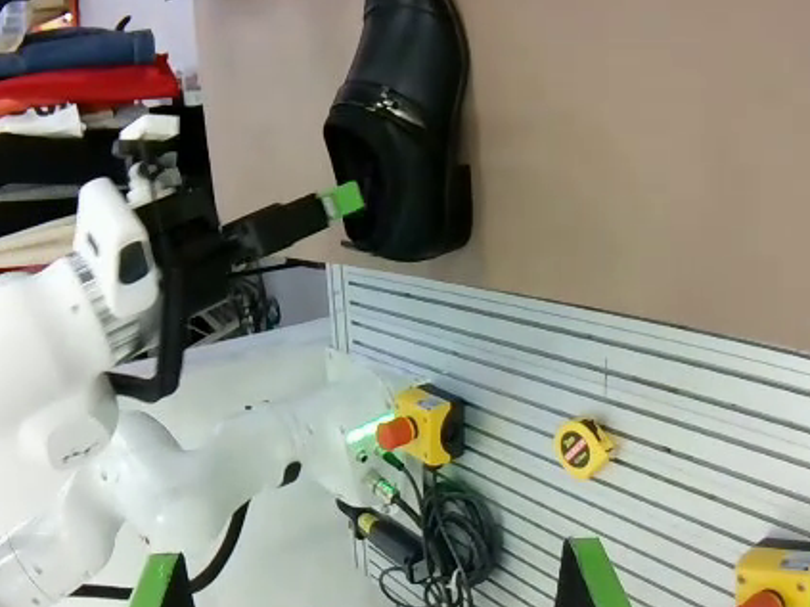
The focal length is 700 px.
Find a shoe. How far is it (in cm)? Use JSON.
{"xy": [395, 113], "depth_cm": 50.4}
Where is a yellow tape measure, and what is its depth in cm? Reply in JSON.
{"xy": [583, 445], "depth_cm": 68.0}
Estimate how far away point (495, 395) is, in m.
0.808
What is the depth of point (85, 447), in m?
0.466
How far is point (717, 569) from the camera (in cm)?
58.5
